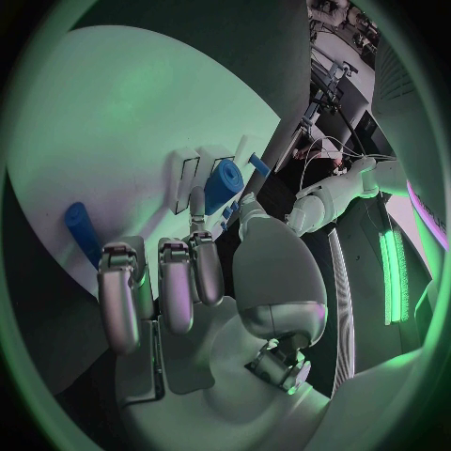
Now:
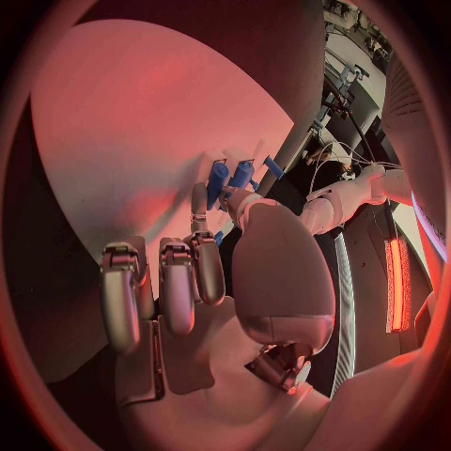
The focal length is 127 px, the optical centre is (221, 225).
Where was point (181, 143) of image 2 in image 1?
[144, 143]
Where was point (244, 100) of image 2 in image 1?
[217, 90]
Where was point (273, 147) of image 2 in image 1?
[259, 145]
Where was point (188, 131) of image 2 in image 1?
[150, 129]
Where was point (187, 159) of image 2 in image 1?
[154, 160]
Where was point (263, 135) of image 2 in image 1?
[245, 131]
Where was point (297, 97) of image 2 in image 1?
[282, 90]
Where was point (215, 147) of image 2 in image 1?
[187, 146]
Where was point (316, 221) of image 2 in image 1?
[305, 220]
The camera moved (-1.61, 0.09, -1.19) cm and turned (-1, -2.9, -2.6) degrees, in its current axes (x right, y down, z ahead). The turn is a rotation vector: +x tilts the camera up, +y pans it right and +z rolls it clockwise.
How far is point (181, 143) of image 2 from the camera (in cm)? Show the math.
In image 1: (144, 143)
Lens distortion: too large to triangulate
Depth by eye ≈ 8.1 cm
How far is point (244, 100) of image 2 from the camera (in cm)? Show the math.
In image 1: (217, 90)
Lens distortion: too large to triangulate
Depth by eye ≈ 9.2 cm
